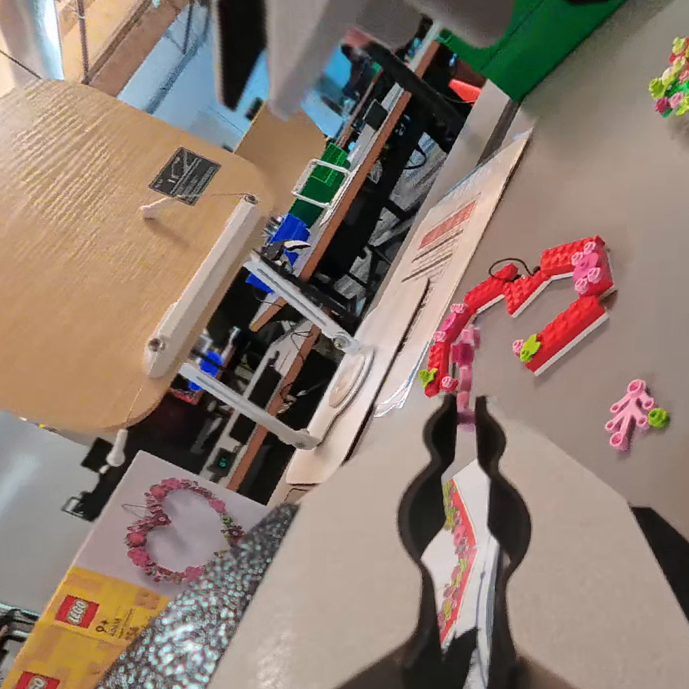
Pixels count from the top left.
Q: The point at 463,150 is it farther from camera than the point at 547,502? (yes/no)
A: Yes.
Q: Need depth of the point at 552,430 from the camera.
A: 241 millimeters.
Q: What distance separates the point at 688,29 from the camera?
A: 358 millimeters.
